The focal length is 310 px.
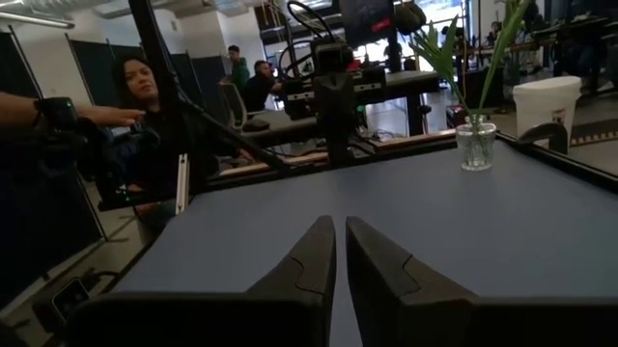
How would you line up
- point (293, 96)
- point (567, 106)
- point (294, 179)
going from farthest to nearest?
1. point (567, 106)
2. point (294, 179)
3. point (293, 96)

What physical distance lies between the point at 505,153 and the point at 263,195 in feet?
1.677

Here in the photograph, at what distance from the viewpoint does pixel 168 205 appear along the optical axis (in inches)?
29.76

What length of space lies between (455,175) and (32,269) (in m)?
3.007

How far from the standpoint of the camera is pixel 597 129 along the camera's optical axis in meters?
2.988

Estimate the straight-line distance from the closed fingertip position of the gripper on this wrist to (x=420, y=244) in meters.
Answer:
0.329

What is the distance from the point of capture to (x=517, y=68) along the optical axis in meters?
4.173

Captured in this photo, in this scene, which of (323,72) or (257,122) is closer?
(323,72)

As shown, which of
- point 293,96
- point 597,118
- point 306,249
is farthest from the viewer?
point 597,118

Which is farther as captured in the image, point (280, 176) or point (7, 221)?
point (7, 221)

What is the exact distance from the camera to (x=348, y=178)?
0.676 m

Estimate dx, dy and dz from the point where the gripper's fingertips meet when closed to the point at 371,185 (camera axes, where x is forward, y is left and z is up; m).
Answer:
(0.508, -0.108, -0.002)

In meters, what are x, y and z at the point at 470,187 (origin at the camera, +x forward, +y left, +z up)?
(0.526, -0.269, -0.021)

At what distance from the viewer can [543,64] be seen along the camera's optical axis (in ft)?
13.243

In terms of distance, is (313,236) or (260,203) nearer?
(313,236)

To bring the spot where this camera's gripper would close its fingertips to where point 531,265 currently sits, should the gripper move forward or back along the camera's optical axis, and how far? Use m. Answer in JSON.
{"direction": "forward", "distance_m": 0.221}

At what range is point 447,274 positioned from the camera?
0.342m

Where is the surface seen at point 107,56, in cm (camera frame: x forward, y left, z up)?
(306.1, 200.5, 117.1)

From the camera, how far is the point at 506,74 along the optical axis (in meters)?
4.291

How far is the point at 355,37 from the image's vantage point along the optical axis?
1272mm

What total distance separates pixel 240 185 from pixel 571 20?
4860 millimetres

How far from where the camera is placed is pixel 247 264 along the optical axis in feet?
1.426

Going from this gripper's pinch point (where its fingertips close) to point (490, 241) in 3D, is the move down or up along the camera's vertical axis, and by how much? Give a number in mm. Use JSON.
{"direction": "down", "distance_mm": 63}

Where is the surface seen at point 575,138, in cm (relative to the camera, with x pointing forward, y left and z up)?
(287.6, -244.6, 34.0)

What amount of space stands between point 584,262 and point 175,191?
793 mm

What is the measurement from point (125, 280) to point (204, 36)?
4532 millimetres

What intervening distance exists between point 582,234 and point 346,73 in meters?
0.408
